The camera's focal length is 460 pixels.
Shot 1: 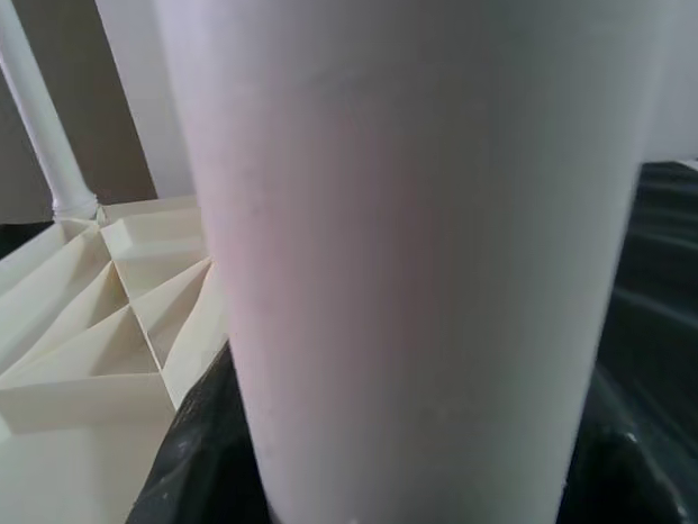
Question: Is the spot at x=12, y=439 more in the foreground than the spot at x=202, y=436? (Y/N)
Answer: N

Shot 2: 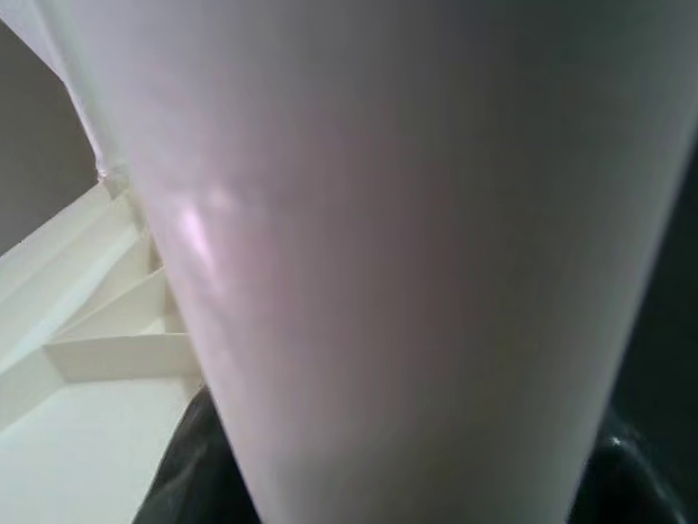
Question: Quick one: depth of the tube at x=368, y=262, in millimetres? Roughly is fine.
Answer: 55 mm

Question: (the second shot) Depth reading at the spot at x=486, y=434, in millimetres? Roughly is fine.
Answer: 62 mm

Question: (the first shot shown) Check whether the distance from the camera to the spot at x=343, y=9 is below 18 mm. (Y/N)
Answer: N

